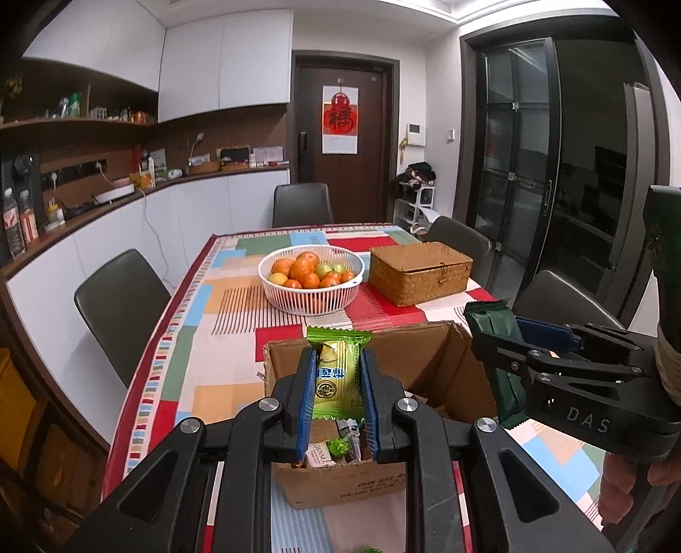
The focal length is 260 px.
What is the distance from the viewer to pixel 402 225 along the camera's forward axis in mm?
2322

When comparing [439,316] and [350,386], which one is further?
[439,316]

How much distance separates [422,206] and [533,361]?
7.235 ft

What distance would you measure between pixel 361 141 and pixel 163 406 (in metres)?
2.488

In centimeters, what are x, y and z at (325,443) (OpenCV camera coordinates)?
(-1.5, 18.9, 28.0)

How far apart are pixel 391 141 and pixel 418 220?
792 millimetres

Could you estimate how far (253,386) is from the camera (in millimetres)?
393

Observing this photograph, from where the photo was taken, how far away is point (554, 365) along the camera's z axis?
84mm

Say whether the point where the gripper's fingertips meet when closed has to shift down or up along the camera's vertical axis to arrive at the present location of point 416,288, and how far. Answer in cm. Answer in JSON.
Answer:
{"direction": "up", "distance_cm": 3.7}

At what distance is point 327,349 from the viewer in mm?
116

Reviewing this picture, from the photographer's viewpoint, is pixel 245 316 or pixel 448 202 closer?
pixel 245 316

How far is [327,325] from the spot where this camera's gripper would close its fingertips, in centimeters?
41.2

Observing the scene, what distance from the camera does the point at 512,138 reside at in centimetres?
120.7

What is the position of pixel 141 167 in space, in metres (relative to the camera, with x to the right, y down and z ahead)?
(-1.270, -0.788, 1.207)

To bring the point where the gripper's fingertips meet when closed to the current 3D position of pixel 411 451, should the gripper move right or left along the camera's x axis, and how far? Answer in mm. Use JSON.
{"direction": "right", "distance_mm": 22}

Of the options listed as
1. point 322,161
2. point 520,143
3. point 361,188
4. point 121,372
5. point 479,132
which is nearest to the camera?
point 121,372

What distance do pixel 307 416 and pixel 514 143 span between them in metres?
1.883

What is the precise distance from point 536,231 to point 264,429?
1.699 m

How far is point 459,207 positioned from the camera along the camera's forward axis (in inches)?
71.68

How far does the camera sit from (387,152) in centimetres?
217.0

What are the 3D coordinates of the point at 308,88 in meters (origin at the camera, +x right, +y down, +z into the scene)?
(-0.258, -1.792, 1.820)

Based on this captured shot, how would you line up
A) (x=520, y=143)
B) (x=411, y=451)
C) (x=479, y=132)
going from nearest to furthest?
(x=411, y=451) < (x=520, y=143) < (x=479, y=132)

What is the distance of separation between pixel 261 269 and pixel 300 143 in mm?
1925

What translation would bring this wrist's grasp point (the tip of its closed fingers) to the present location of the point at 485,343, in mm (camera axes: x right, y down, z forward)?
(88, -2, 5)

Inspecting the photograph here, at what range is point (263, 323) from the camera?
541mm

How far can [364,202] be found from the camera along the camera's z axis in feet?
8.144
